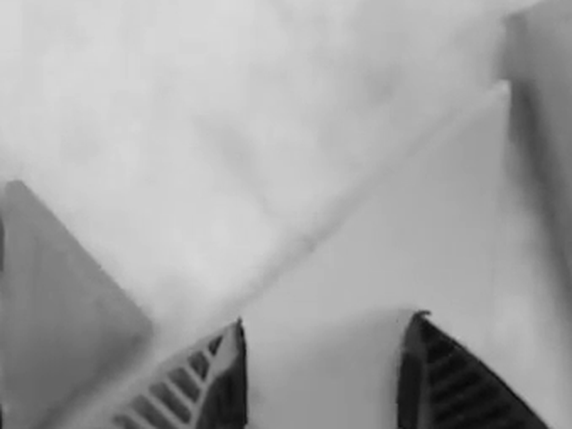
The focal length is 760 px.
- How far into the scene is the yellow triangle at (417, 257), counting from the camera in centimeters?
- about 13.0 centimeters
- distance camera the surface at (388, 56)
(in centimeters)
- about 12.5 centimeters
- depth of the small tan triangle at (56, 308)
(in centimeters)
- about 12.8 centimeters
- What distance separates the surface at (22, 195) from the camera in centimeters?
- about 12.4 centimeters
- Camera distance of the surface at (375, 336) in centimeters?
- about 13.2 centimeters
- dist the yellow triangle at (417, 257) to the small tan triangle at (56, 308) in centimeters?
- about 6.1 centimeters
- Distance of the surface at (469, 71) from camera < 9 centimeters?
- no
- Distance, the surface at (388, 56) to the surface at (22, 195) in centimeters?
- about 6.4 centimeters
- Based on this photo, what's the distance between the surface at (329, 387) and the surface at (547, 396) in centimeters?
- about 3.8 centimeters
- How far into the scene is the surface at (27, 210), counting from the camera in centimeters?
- about 12.4 centimeters
